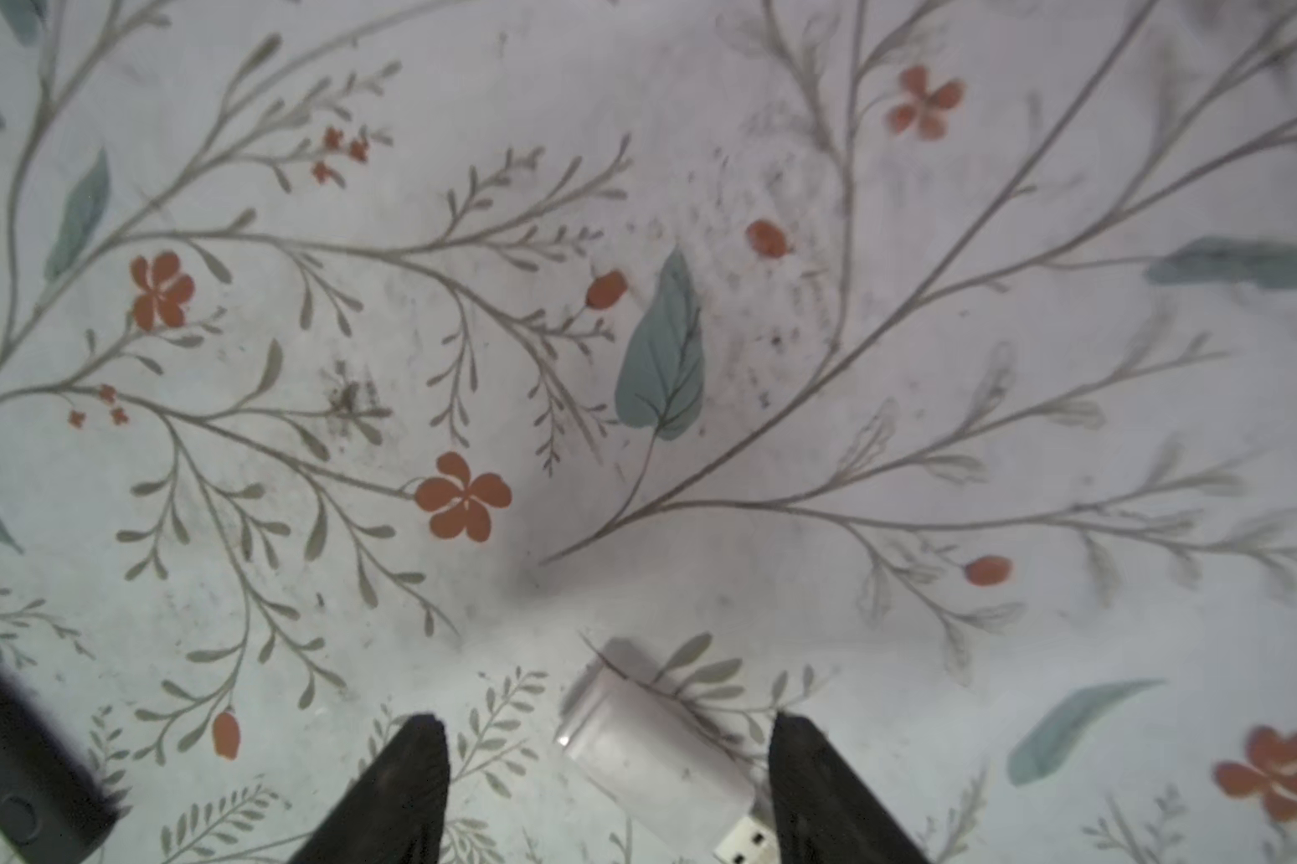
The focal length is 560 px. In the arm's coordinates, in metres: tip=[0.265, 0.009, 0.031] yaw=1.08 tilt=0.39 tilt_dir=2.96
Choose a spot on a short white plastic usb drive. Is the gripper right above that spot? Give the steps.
Short white plastic usb drive: at (649, 758)
Where the gripper would land: (624, 681)
Offset right in the picture ~ 0.006 m
Offset up in the picture ~ -0.015 m
Picture right, in the arm's axes = (cos(yaw), sin(yaw)) = (cos(1.08), sin(1.08)) = (0.471, 0.882)
Picture up, in the arm's axes = (-sin(yaw), cos(yaw)) = (-0.882, 0.471)
Move = offset right * picture right + offset up * picture up = 0.006 * (0.471, 0.882) + (-0.015) * (-0.882, 0.471) = (0.016, -0.002) m
Goal = tip + move = (0.265, 0.009) + (0.016, -0.002) = (0.281, 0.007) m
Distance to move = sqrt(0.016**2 + (-0.002)**2) = 0.016 m
Lined up (within 0.02 m)? 0.016 < 0.02, so yes
